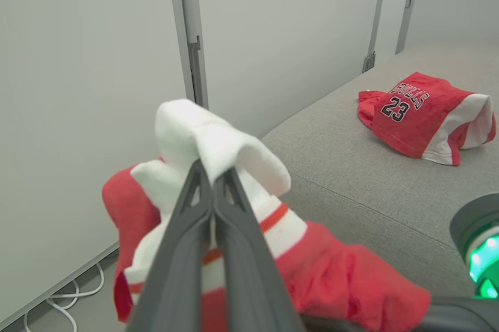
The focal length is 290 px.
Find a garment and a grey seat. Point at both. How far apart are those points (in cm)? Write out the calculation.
Garment: pixel (432, 118), depth ≈ 40.7 cm
Grey seat: pixel (384, 196), depth ≈ 40.8 cm
Difference in the image plane ≈ 13.0 cm
Depth difference = 40.8 - 40.7 = 0.1 cm
Straight-line distance = √(difference in the image plane² + depth difference²) = √(13.0² + 0.1²) = 13.0 cm
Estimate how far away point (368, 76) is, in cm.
79.8
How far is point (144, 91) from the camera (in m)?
0.656
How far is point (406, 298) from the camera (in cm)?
8.8
